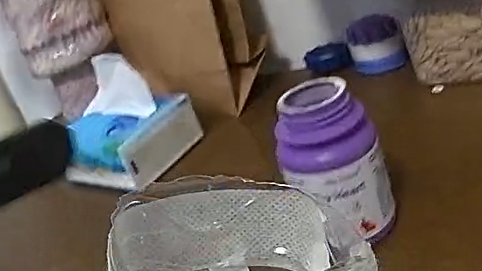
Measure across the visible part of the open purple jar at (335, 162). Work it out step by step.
Actual size ~ 6.1 cm
Opposite edges: (283, 177), (381, 149)
Size in pixels = sqrt((381 - 283)**2 + (177 - 149)**2) = 102 px
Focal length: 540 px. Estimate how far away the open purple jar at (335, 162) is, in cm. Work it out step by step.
Depth = focal length * actual size / size in pixels = 540 * 6.1 / 102 = 32.3 cm
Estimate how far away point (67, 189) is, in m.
0.580
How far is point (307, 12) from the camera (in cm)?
59.8
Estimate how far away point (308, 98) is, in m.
0.318
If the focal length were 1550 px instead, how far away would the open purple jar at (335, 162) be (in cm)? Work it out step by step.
Depth = focal length * actual size / size in pixels = 1550 * 6.1 / 102 = 92.7 cm
